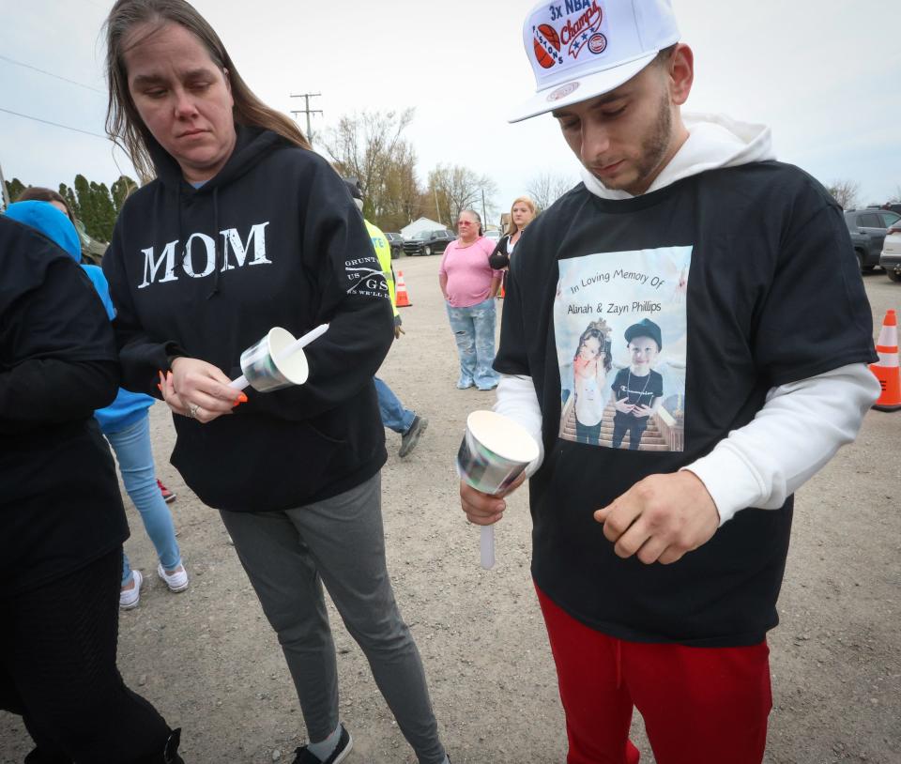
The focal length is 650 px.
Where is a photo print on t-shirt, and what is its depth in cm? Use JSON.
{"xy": [623, 348], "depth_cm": 96.1}
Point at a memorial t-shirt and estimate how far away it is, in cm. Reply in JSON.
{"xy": [712, 368], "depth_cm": 89.9}
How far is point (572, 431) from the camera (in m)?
1.021
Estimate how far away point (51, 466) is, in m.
1.135
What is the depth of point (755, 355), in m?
0.894
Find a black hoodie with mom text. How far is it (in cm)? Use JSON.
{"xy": [244, 295], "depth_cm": 112.6}
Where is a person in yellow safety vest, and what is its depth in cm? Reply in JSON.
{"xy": [386, 394], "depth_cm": 317.6}
